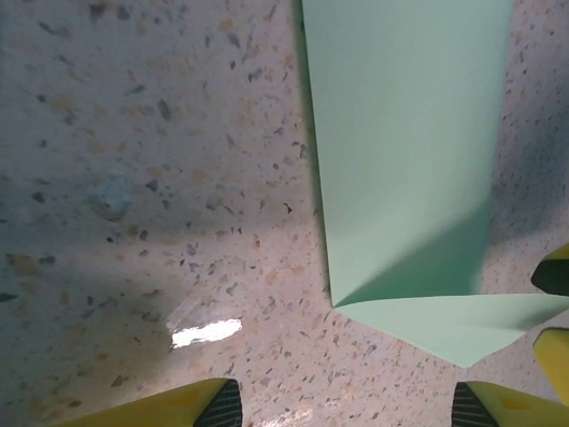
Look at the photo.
Which side would I find the long folded strip @ (406, 150) on relative to my fingers, left or right?
Right.
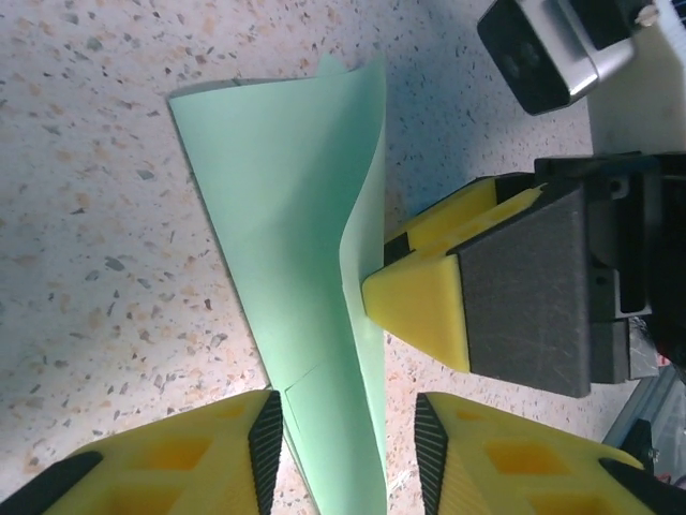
Which side would I find the paper @ (291, 215) on relative to my fingers, left or right?
Left.
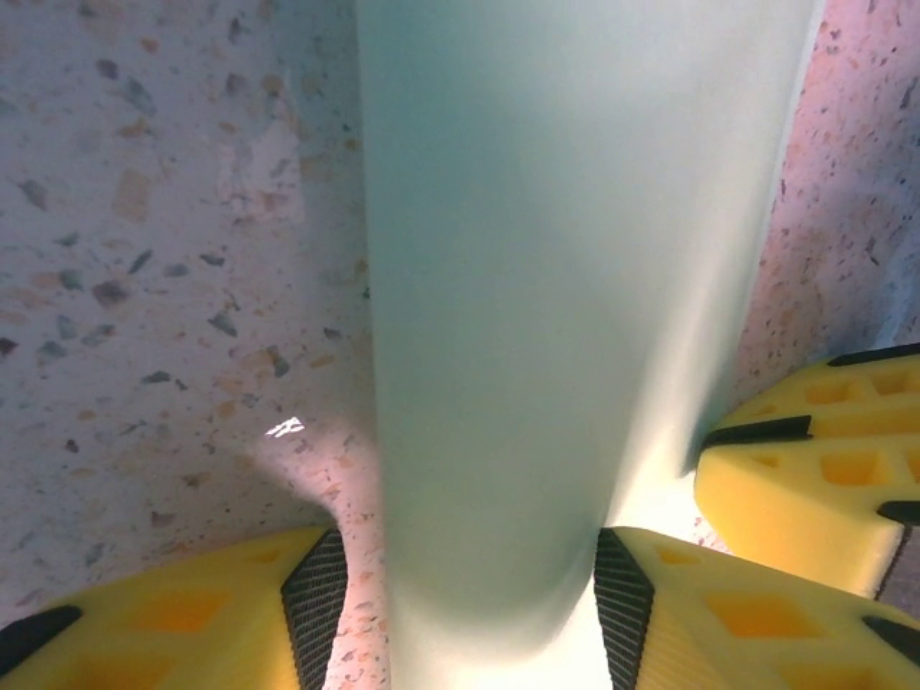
Which side would I find the sheet @ (561, 288) on relative to my fingers, left or right?
Right.
